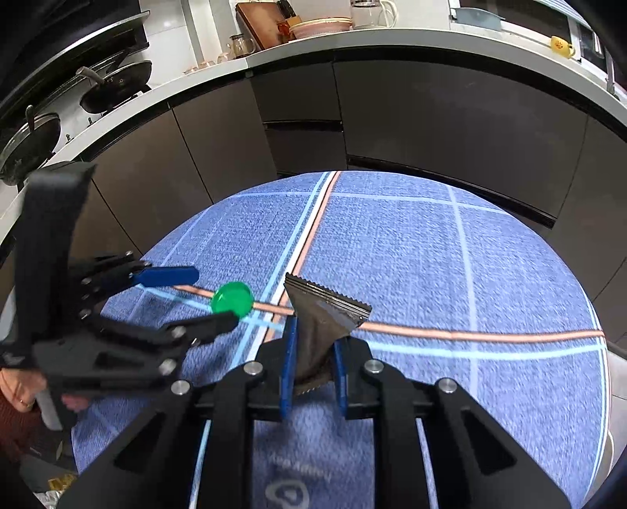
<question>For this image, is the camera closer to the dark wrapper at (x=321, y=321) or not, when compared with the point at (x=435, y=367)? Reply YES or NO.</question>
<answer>YES</answer>
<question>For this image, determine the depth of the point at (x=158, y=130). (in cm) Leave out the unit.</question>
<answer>52.1</answer>
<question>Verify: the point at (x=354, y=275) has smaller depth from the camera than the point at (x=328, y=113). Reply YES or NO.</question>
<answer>YES</answer>
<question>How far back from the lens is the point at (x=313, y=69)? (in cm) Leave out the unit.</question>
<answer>54.2</answer>
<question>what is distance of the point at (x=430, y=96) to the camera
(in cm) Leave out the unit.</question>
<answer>43.0</answer>
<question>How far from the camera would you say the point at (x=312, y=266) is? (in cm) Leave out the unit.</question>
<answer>21.0</answer>
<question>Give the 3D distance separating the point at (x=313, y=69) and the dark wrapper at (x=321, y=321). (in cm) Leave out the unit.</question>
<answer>73.0</answer>
